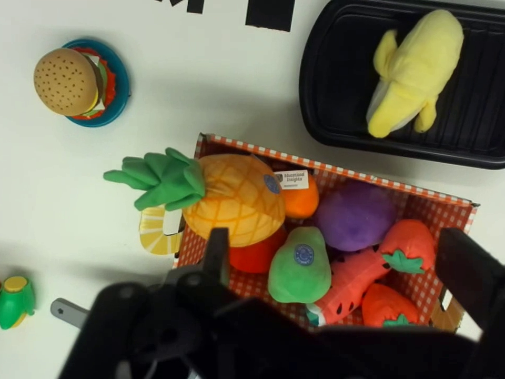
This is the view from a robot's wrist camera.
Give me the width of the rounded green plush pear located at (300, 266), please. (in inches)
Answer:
~2 inches
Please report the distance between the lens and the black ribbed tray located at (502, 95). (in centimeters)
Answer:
~41 centimeters
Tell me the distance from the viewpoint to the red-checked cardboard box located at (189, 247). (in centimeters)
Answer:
~41 centimeters
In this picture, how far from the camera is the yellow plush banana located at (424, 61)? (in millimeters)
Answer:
~361 millimeters
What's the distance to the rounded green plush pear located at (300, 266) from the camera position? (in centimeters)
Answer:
~37 centimeters
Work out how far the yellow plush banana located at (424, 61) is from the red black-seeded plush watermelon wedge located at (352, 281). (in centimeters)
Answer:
~23 centimeters
